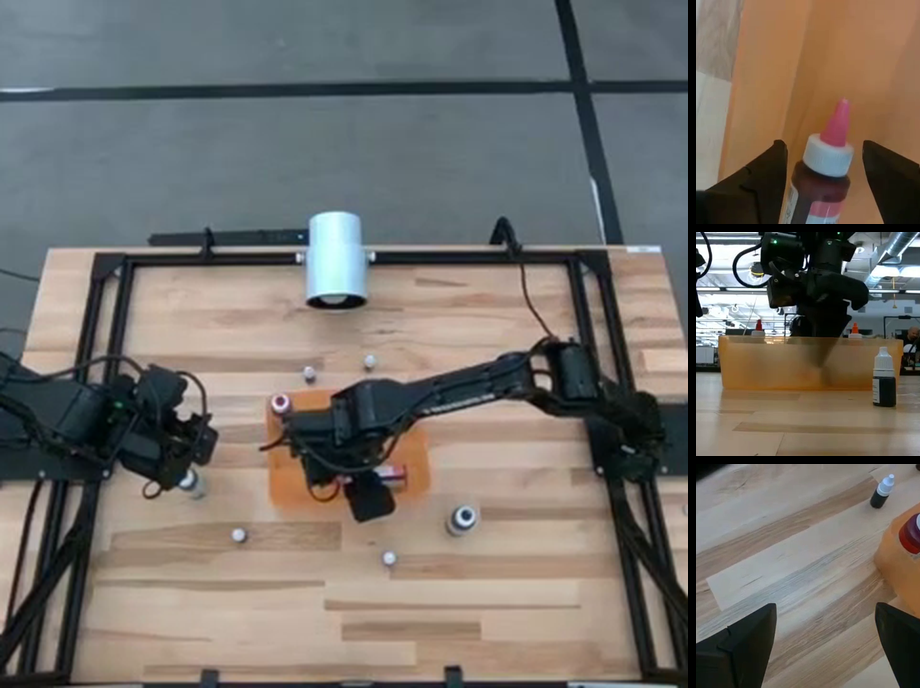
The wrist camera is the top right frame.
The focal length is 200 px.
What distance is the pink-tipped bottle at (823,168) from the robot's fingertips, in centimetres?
1.1 cm
